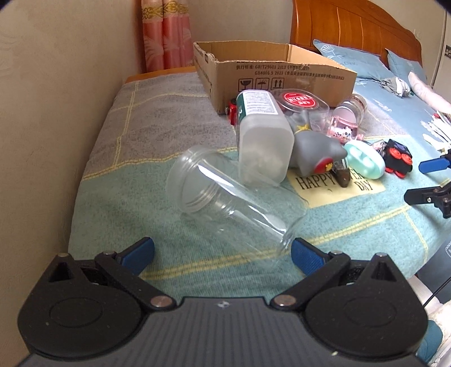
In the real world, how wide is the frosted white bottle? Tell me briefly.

Probably around 4.5 cm.

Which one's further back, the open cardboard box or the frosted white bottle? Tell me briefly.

My answer is the open cardboard box.

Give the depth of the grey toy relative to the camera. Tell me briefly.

I'd say 17.4 cm.

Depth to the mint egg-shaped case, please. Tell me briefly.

I'd say 19.8 cm.

